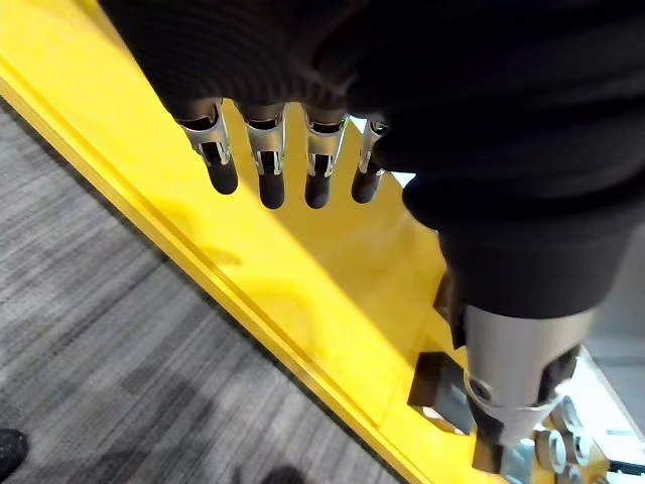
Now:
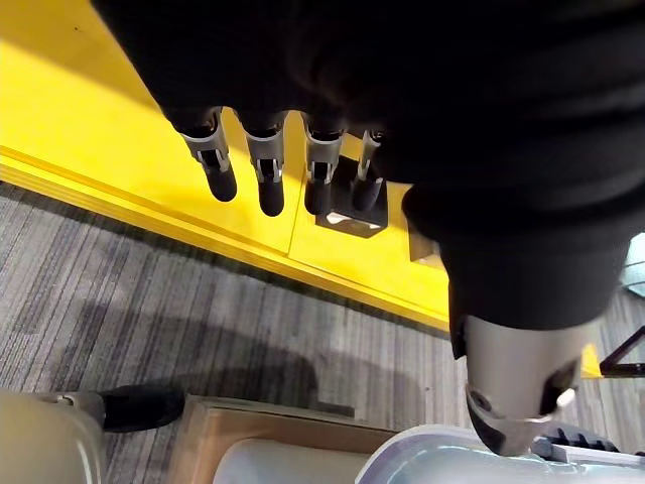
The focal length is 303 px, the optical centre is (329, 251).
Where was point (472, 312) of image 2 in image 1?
on the gripper
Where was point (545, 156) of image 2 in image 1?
on the gripper
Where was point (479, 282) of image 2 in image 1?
on the gripper
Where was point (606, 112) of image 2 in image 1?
on the gripper
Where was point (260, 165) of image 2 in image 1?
on the gripper
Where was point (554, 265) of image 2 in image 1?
on the gripper
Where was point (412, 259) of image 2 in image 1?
hidden
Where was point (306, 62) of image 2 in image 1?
on the gripper
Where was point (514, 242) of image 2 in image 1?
on the gripper
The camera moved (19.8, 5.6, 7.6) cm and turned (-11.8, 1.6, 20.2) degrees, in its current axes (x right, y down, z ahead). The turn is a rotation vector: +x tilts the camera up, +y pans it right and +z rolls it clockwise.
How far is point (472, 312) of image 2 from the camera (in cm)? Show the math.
In image 1: it moves with the camera, so can't triangulate
Depth by eye ≈ 7.5 cm
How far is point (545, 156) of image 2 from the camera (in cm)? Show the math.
In image 1: it moves with the camera, so can't triangulate
Depth by eye ≈ 4.8 cm
